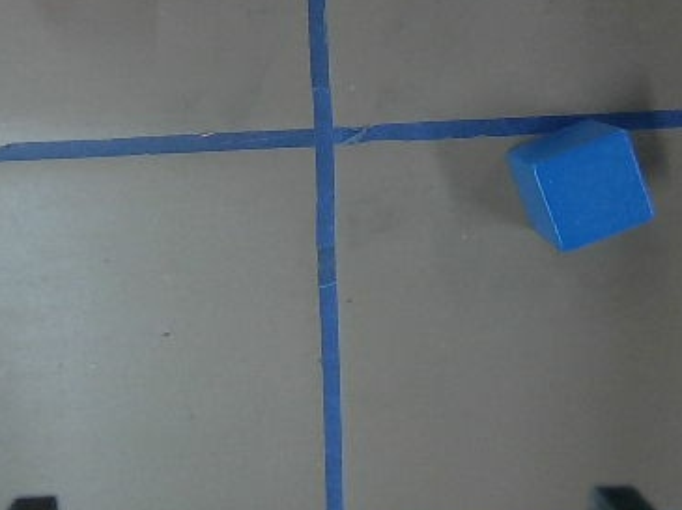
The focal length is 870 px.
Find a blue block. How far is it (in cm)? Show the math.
Pixel: (580, 180)
Endpoints: (526, 205), (637, 163)
Size in pixels = √((637 - 526)² + (205 - 163)²) = 119 px
Real size ≈ 5.8 cm
Distance = focal length × real size / size in pixels = 870 × 5.8 / 119 = 42.4 cm
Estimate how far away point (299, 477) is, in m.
0.51
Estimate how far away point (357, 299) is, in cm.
49.0
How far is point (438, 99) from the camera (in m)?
0.47
